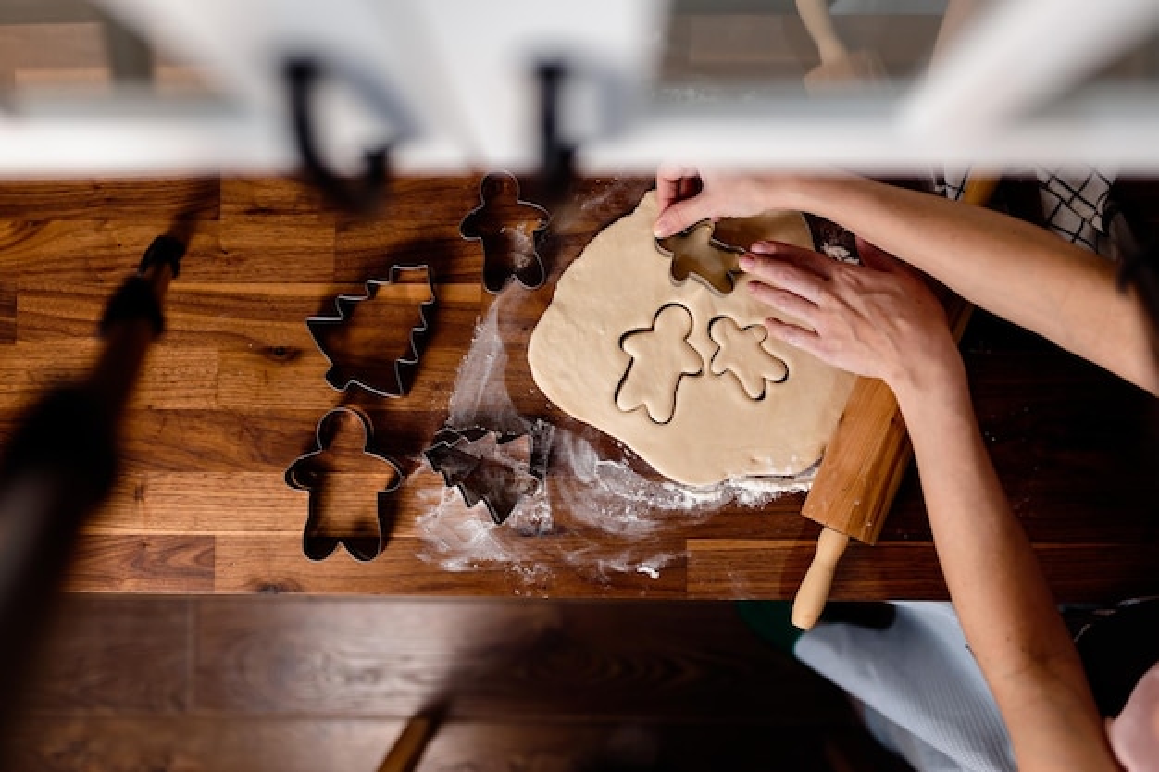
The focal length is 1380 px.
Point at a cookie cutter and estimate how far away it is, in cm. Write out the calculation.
Position in the image: (341, 497)
Endpoints: (343, 408), (356, 560)
Apparent span = √((356 - 343)² + (560 - 408)²) = 153 px
Real span ≈ 13.0 cm
Distance = focal length · real span / apparent span = 1380 · 13.0 / 153 = 117.3 cm
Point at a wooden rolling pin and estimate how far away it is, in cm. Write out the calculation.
Position in the image: (863, 465)
Endpoints: (797, 624), (989, 176)
Apparent span = √((989 - 797)² + (624 - 176)²) = 487 px
Real span ≈ 40.4 cm
Distance = focal length · real span / apparent span = 1380 · 40.4 / 487 = 114.5 cm
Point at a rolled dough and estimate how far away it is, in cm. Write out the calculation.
Position in the image: (702, 397)
Endpoints: (558, 289), (824, 445)
Apparent span = √((824 - 558)² + (445 - 289)²) = 308 px
Real span ≈ 26.5 cm
Distance = focal length · real span / apparent span = 1380 · 26.5 / 308 = 118.7 cm
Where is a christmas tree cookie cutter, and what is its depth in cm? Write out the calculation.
Position in the image: (378, 332)
Endpoints: (334, 387), (428, 267)
Apparent span = √((428 - 334)² + (387 - 267)²) = 152 px
Real span ≈ 13.2 cm
Distance = focal length · real span / apparent span = 1380 · 13.2 / 152 = 119.8 cm
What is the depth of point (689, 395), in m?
1.188
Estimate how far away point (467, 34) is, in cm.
66.2
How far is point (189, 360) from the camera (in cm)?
118.5
